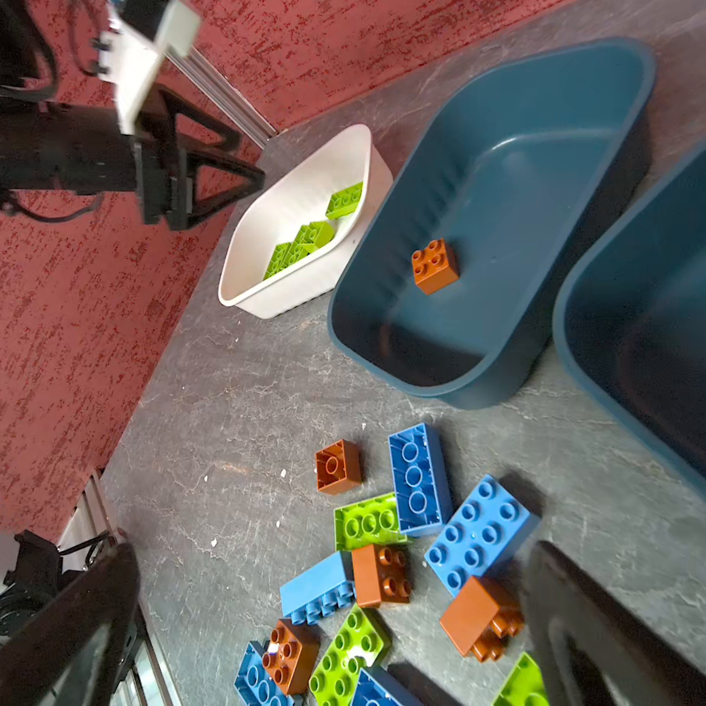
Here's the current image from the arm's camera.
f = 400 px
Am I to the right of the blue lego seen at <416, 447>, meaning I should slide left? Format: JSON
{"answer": false}

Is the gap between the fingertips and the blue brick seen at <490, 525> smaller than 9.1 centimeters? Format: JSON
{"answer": false}

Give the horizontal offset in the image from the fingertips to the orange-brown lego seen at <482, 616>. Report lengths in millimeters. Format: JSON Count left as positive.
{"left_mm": -82}

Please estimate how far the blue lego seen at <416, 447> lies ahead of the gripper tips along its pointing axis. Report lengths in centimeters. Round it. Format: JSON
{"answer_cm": 16}

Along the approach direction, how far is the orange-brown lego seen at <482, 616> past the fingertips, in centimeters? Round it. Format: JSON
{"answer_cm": 6}

